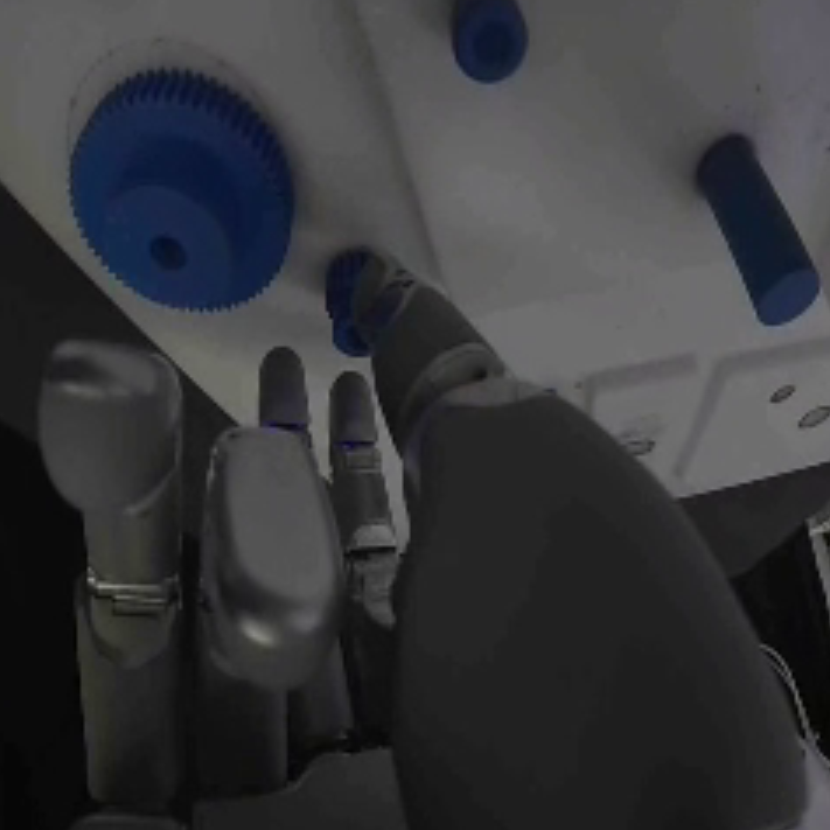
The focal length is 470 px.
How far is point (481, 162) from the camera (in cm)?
10.2
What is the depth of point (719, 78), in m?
0.08
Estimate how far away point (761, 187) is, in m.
0.09
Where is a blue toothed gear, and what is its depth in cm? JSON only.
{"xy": [183, 187], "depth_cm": 9.1}
